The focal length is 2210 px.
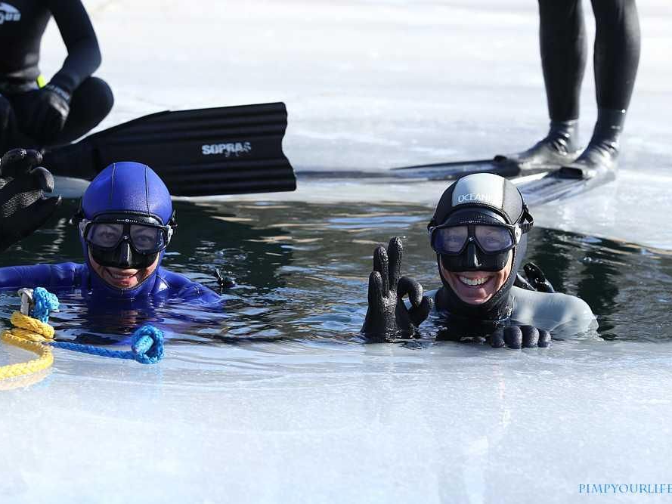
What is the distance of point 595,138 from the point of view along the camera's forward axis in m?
11.4

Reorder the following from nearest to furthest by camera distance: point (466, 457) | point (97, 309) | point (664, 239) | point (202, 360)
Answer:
point (466, 457) → point (202, 360) → point (97, 309) → point (664, 239)

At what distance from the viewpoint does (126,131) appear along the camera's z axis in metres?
10.4

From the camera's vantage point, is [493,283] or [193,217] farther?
[193,217]

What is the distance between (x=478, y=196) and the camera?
6533 mm

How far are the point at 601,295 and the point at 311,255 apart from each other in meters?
1.43

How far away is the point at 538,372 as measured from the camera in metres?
5.56

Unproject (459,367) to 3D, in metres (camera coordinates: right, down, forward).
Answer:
(0.32, 0.30, 5.66)

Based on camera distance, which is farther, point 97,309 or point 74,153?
point 74,153

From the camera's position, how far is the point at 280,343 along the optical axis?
20.8 ft

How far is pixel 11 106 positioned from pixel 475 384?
252 inches

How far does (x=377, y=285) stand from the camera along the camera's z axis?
6.27 m

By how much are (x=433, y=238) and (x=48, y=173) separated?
117cm

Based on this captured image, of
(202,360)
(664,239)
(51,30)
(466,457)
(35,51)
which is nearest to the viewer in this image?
(466,457)

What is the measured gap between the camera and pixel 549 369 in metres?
5.64

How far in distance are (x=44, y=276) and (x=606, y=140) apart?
4679 millimetres

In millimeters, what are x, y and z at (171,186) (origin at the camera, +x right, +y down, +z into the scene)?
(-776, -311, 10458)

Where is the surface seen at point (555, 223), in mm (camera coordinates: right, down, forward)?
(1010, -132, 10161)

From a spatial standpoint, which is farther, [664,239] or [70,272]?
[664,239]

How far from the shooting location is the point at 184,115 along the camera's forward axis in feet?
34.1

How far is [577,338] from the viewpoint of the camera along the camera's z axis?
262 inches

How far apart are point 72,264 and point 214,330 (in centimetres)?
97

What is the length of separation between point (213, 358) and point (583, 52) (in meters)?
6.11
